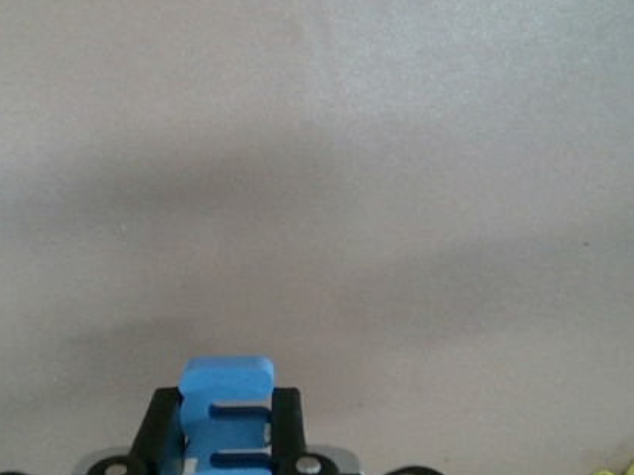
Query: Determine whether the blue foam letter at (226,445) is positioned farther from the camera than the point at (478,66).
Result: no
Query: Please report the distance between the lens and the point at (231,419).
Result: 6.0 inches
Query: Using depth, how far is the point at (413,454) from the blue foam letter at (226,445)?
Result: 4.6 inches
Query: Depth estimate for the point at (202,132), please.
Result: 8.6 inches
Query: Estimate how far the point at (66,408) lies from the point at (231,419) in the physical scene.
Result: 4.8 inches
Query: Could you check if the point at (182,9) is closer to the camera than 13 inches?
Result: yes
